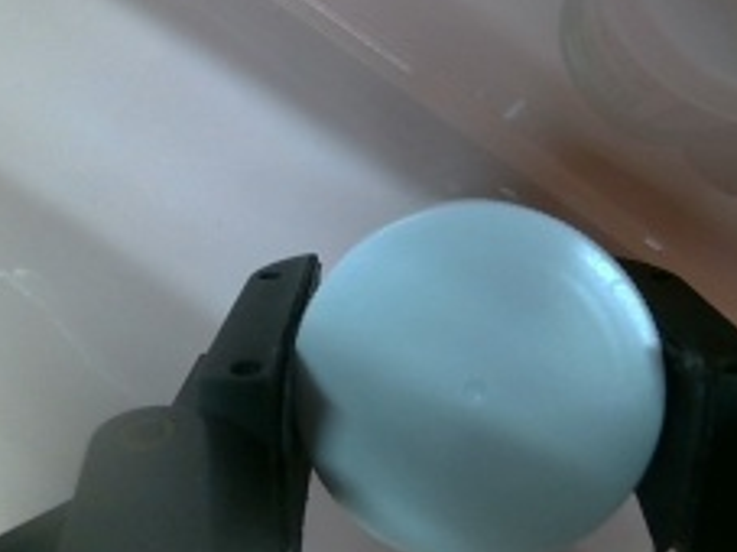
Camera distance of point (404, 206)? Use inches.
5.7 in.
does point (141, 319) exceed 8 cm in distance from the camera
Yes.
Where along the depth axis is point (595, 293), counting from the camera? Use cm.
7.7 cm.
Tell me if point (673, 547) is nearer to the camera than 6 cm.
No.
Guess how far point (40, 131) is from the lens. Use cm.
15.0 cm.
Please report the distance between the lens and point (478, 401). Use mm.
77 mm.
